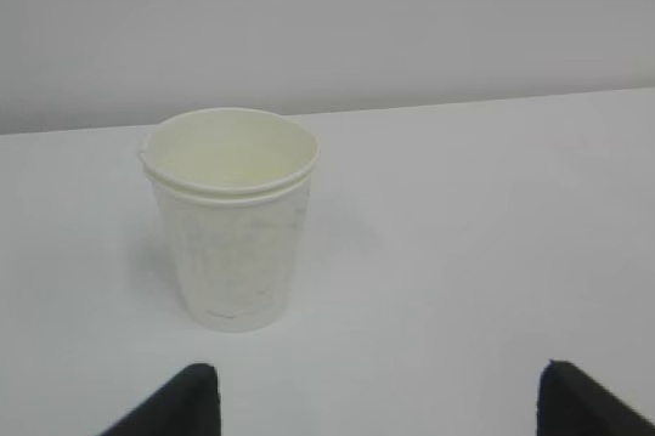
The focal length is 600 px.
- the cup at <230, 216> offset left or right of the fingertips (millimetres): left by 58
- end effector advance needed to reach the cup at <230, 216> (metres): 0.12
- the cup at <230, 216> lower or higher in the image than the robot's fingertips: higher
